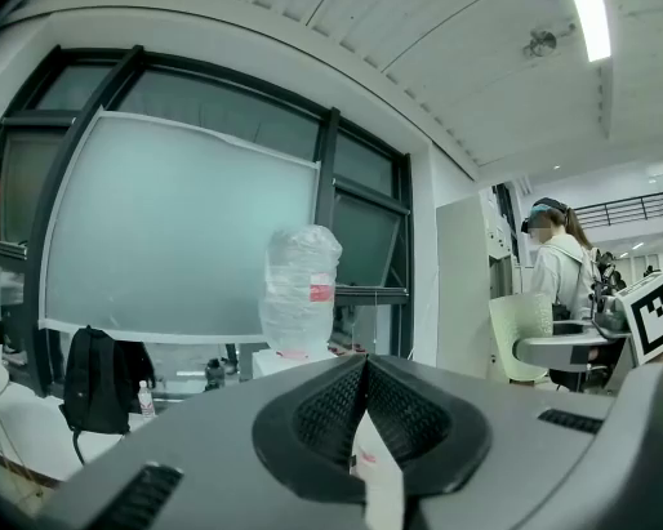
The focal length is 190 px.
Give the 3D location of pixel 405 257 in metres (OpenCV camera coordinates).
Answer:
(0.683, -0.069, 1.708)

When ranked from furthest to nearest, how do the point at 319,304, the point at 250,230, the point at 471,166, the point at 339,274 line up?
the point at 471,166, the point at 339,274, the point at 250,230, the point at 319,304

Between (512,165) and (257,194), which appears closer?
(257,194)

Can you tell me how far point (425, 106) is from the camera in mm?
1492

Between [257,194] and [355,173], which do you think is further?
[355,173]

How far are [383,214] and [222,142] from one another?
4.663 feet

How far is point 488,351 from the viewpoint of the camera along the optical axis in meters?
1.02

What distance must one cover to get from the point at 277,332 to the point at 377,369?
579 mm

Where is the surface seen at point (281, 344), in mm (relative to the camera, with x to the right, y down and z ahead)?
(-165, 259, 614)

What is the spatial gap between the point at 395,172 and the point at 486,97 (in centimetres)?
125.9

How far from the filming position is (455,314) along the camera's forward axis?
1.28m

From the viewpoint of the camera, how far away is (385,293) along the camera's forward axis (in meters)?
1.53

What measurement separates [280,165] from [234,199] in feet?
1.32

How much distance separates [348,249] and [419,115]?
1.56 metres

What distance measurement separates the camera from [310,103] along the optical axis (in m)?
1.36

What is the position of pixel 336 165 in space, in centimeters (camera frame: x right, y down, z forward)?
(2.2, -86.9, 159.0)

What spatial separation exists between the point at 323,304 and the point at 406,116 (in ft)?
6.13

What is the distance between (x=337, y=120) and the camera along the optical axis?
141.6 cm

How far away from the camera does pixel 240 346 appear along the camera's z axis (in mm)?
1201

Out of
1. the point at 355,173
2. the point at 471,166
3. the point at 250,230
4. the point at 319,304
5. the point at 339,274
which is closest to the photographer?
the point at 319,304

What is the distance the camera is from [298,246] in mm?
631

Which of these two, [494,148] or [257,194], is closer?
[257,194]

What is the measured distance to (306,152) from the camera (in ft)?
4.83
